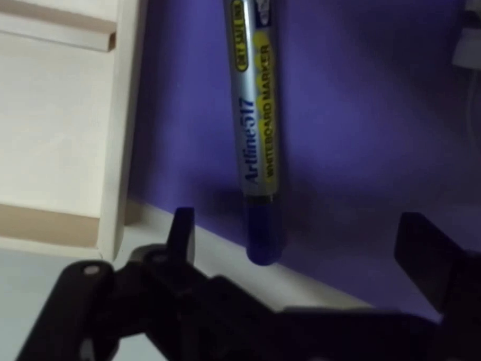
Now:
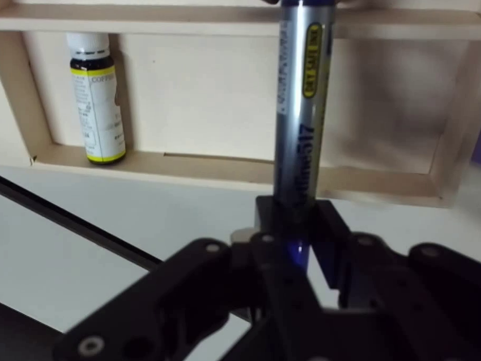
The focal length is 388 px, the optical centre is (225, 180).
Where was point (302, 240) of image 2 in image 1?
moved
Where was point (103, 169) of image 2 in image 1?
out of view
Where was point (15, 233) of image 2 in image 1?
out of view
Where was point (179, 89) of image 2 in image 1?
out of view
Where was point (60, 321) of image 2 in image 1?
out of view
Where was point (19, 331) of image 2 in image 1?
out of view
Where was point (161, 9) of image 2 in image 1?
out of view
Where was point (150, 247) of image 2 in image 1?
out of view
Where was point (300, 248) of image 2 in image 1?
moved
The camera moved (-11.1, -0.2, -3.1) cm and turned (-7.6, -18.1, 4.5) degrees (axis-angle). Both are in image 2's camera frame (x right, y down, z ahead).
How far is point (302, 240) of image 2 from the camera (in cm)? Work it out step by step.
In image 1: it moved, so can't triangulate
Depth by eye ~ 16.7 cm
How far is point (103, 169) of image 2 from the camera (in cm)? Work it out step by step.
In image 1: out of view, so can't triangulate
Depth by eye ~ 24.1 cm
